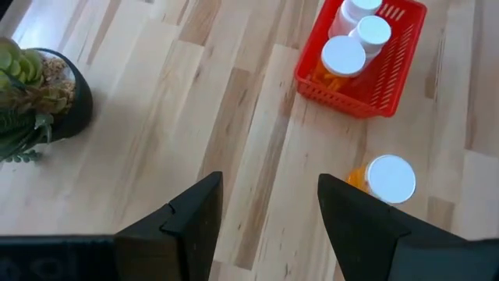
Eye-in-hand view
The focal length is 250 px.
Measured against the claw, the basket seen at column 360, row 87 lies right.
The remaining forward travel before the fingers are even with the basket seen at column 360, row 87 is 23 centimetres.
